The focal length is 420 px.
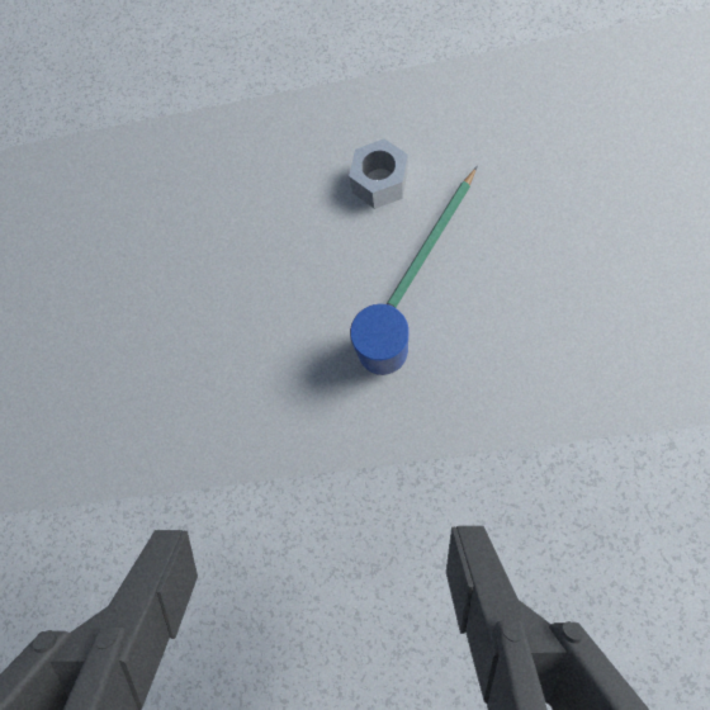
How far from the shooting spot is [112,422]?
0.30 meters

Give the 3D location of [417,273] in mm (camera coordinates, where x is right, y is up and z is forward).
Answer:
(44, 58, 298)

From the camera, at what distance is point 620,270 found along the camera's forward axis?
0.28 metres

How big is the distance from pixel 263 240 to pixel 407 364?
0.14m

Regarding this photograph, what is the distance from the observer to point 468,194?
0.31 meters

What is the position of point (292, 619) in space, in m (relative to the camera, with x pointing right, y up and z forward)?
(-0.038, -0.161, 0.257)

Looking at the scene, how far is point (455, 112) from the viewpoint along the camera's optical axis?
0.33m

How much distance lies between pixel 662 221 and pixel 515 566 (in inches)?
9.77

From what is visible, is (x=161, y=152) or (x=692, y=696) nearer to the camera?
(x=692, y=696)

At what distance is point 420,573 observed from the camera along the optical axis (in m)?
0.26

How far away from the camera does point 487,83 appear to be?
0.33m

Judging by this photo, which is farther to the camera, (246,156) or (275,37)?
(275,37)

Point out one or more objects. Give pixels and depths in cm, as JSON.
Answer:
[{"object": "pencil", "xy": [431, 241], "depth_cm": 29.5}, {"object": "nut", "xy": [377, 161], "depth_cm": 31.3}, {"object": "cylinder", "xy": [380, 339], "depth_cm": 24.2}]

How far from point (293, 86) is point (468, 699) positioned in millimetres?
446

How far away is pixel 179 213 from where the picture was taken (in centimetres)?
33.2

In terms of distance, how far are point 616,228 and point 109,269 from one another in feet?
1.23

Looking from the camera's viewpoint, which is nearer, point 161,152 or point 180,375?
point 180,375

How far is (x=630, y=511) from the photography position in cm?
25.0
